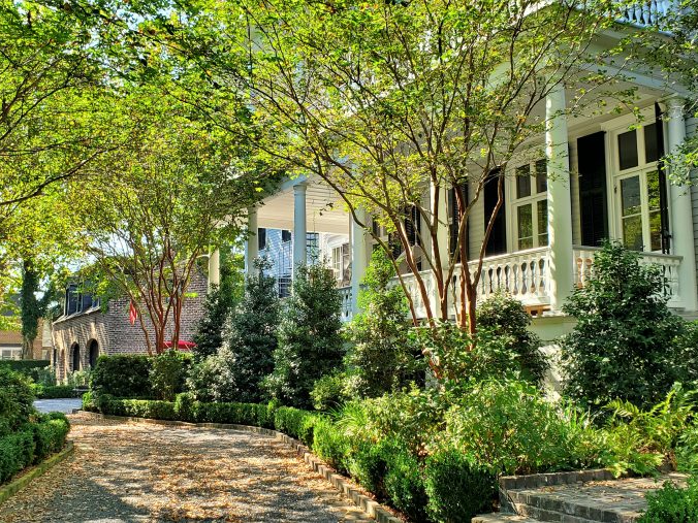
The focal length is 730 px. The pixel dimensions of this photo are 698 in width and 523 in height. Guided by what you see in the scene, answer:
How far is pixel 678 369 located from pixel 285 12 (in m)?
6.35

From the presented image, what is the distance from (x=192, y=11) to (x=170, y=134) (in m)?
7.41

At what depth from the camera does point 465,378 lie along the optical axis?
895 centimetres

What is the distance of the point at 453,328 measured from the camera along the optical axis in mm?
9273

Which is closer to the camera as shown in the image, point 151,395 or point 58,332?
point 151,395

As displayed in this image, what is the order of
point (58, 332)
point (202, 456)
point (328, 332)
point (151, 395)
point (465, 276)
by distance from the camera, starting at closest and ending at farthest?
point (465, 276)
point (202, 456)
point (328, 332)
point (151, 395)
point (58, 332)

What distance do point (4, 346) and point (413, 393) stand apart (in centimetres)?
5707

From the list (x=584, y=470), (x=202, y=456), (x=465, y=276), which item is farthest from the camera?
(x=202, y=456)

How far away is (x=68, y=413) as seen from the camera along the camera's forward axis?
23.3m

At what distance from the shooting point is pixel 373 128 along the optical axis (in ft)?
32.6

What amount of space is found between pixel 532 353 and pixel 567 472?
3.86 m

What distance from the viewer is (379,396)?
453 inches

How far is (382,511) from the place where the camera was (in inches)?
300

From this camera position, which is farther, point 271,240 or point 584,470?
point 271,240

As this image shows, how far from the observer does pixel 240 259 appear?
1264 inches

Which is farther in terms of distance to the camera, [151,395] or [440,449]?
[151,395]

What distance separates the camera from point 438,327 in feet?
30.9

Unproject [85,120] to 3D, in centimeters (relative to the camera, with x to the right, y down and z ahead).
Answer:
(-425, -228, 1174)

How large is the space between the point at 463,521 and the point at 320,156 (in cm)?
534

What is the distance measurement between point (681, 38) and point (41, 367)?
130 ft

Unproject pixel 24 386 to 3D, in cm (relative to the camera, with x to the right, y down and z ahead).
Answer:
(-547, 211, 1227)

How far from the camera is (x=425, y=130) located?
31.1ft

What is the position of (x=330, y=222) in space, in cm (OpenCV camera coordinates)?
(-64, -138, 2565)
